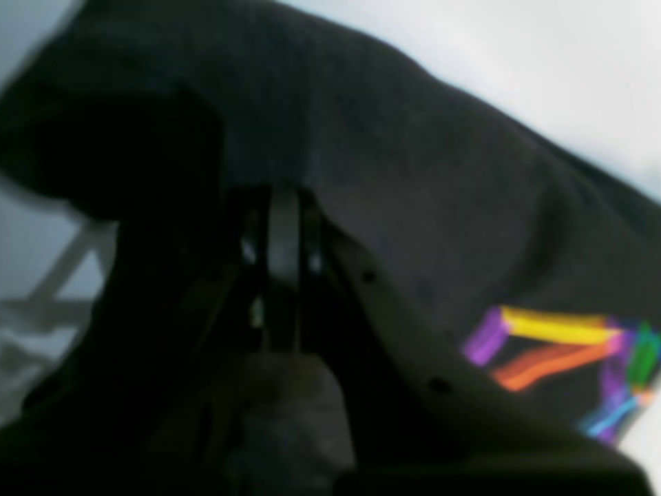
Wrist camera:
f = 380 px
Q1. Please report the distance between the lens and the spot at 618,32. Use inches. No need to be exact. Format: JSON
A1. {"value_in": 6}

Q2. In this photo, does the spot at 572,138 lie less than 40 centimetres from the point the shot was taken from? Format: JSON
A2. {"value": true}

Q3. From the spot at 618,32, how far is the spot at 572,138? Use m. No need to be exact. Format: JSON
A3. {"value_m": 0.04}

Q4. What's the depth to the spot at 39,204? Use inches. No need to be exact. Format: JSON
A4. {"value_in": 5}

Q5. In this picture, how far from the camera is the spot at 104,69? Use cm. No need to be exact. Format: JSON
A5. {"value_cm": 12}

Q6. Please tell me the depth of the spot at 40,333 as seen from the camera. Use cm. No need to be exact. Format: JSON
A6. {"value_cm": 15}

